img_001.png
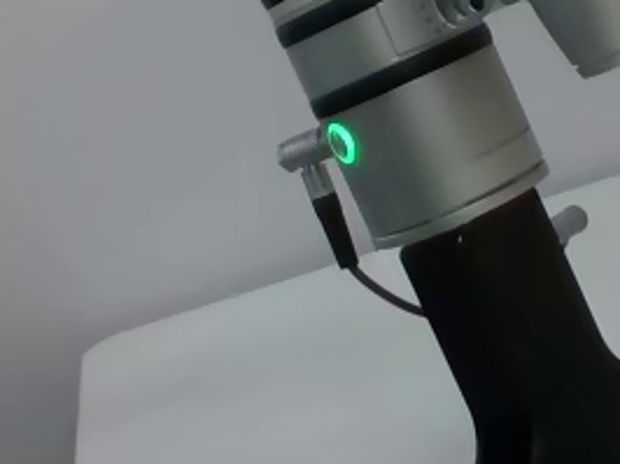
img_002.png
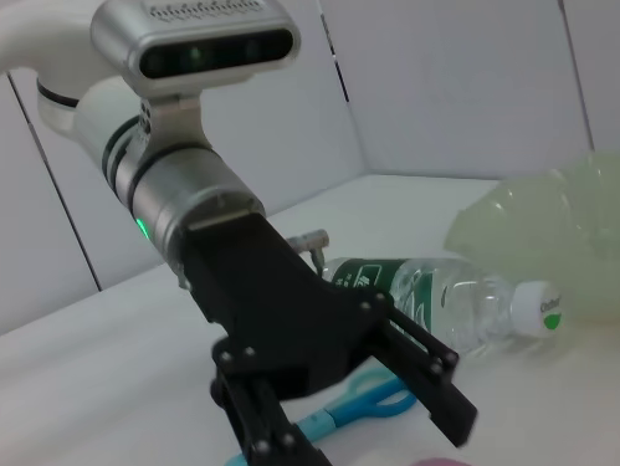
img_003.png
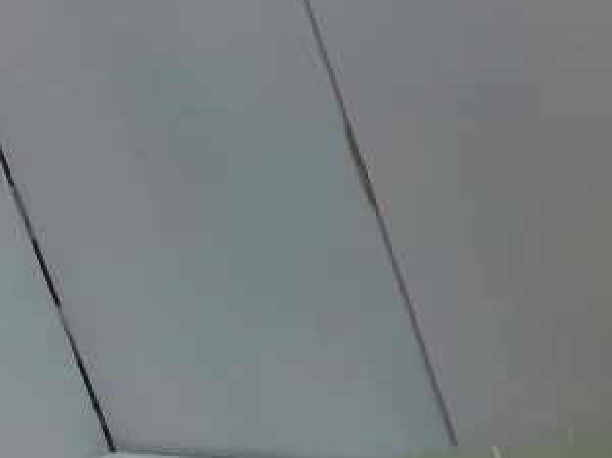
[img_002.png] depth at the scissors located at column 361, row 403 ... 45.8 cm
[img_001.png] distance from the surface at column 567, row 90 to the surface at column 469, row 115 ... 57.5 cm
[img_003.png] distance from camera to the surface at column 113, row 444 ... 102.9 cm
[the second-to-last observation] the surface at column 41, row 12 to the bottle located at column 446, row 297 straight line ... 29.0 cm
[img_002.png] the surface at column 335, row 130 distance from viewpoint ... 104.9 cm
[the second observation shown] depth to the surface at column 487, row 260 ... 56.3 cm
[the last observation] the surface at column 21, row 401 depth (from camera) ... 99.1 cm
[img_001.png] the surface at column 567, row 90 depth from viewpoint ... 94.6 cm
